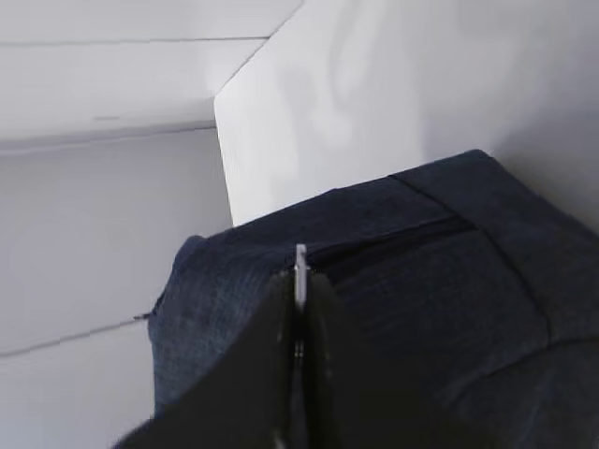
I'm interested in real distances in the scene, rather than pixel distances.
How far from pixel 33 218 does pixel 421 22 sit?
0.851 m

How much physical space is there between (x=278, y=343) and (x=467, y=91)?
23.5 centimetres

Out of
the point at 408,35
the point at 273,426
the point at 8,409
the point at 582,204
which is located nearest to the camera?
the point at 273,426

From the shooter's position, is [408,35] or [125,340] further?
[125,340]

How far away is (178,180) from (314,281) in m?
0.942

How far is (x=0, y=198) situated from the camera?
0.873 m

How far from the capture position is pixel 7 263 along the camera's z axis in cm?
87.2

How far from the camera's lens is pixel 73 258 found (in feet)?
3.019

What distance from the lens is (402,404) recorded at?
0.215 feet

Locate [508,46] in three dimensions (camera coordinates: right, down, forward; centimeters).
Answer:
(10.9, -8.5, 24.5)

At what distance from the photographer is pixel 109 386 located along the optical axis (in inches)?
36.59

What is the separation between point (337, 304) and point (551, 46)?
195 millimetres

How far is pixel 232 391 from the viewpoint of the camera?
0.227 feet

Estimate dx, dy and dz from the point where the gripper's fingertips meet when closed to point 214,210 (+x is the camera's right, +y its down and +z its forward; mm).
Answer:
(-192, -18, 899)

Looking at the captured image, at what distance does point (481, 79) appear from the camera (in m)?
0.263

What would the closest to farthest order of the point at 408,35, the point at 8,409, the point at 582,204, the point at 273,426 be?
the point at 273,426
the point at 582,204
the point at 408,35
the point at 8,409

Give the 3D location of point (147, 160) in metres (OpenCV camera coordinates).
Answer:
(-0.331, -0.101, 0.990)

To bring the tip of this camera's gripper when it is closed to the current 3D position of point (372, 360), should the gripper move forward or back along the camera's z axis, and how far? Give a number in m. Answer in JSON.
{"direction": "back", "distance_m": 0.043}

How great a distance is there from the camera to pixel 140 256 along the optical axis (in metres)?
0.970

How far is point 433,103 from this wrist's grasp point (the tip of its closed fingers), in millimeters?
220

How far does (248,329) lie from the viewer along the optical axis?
0.088 meters

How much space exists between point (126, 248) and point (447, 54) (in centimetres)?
83.5

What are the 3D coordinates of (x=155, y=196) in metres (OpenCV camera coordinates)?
(-0.314, -0.023, 0.992)

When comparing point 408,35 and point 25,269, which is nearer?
point 408,35

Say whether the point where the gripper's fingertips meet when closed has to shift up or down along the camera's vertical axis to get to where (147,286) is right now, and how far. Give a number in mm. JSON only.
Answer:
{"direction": "down", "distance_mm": 141}

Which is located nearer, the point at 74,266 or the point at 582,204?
the point at 582,204

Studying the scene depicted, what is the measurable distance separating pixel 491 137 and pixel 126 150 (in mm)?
862
